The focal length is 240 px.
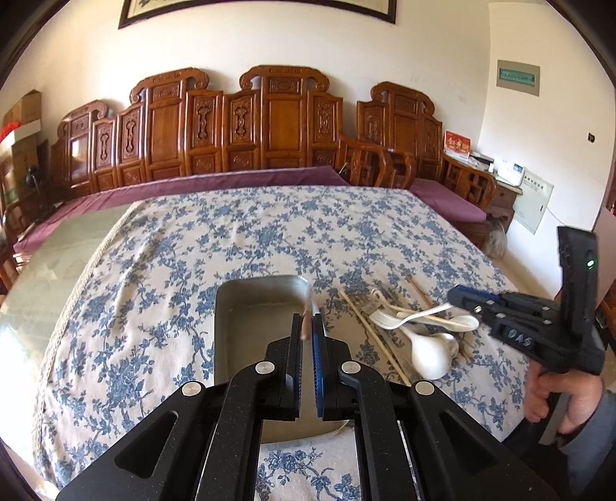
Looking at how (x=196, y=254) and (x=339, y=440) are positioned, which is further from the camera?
(x=196, y=254)

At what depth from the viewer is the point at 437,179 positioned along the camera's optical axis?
1.468 m

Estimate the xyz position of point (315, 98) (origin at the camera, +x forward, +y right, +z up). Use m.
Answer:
(1.146, 0.046, 0.960)

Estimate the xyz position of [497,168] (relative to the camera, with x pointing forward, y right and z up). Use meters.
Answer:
(1.371, 1.576, 0.775)

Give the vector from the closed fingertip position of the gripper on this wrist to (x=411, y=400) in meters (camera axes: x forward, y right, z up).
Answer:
(-0.070, 0.033, -0.009)

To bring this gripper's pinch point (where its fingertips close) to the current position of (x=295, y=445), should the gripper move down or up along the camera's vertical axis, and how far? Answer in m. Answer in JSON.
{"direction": "down", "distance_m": 0.154}

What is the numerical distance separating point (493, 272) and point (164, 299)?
0.709 metres

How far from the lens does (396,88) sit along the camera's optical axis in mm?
1172

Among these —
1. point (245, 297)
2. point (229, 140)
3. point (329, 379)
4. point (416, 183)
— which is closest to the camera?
point (329, 379)

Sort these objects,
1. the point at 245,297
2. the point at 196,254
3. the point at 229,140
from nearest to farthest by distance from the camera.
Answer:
the point at 245,297 < the point at 196,254 < the point at 229,140

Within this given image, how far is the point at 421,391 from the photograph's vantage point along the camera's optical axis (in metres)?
0.061

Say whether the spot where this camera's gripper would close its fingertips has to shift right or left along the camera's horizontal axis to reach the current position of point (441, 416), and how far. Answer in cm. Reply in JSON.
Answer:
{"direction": "right", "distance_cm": 3.9}

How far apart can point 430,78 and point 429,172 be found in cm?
76.8

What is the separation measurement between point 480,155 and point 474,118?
357mm

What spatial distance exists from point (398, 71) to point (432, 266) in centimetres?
151.2

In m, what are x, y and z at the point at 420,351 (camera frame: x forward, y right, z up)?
(0.268, 0.146, -0.116)

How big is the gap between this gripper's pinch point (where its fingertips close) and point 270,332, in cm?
18.9

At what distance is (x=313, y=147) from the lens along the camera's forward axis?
1276 mm

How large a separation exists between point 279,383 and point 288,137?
54.31 inches

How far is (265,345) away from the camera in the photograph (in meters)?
0.287

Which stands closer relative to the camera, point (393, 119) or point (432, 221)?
point (432, 221)

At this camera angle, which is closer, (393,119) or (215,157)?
(215,157)

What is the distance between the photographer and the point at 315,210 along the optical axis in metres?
0.611

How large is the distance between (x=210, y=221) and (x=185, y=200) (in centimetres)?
18.2

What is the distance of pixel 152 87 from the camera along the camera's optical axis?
0.870 metres

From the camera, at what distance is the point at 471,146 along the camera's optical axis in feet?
4.882

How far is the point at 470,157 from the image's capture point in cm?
143.1
